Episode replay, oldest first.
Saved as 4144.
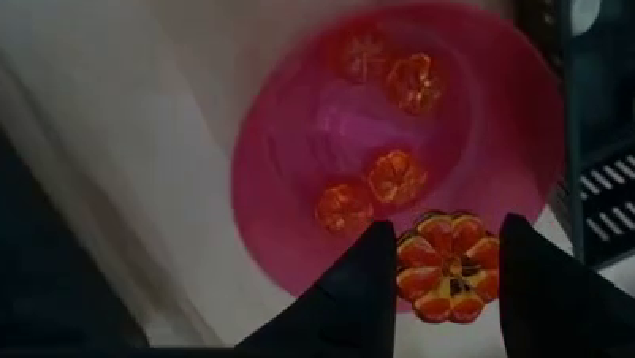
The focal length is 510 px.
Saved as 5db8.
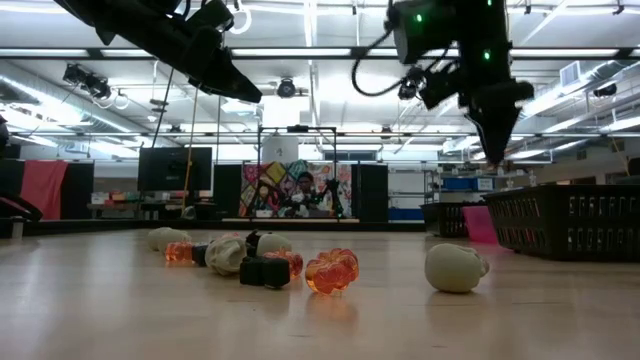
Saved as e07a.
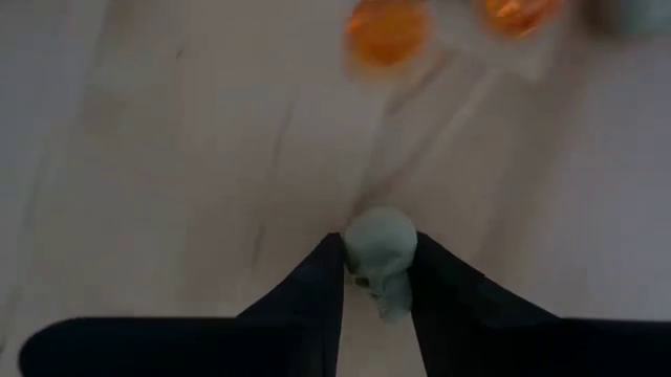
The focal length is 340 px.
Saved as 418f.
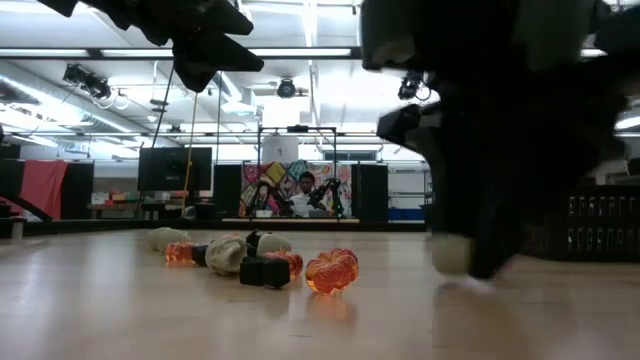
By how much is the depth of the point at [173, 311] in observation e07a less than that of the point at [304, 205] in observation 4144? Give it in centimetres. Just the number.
9.9
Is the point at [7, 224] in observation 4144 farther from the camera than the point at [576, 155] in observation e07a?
Yes
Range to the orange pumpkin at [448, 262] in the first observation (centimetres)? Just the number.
9.8
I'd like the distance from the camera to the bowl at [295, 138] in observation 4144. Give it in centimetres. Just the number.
20.3
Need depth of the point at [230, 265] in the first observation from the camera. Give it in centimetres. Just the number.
22.7
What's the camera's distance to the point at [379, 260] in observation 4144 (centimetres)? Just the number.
8.7
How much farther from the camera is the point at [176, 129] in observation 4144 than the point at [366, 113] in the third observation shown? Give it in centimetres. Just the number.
8.6
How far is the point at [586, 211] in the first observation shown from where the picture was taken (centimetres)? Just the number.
22.0
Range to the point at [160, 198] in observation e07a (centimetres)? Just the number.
10.7
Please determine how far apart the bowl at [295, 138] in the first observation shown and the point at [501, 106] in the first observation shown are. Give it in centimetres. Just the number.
8.3
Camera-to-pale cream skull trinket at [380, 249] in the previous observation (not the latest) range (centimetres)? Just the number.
9.3
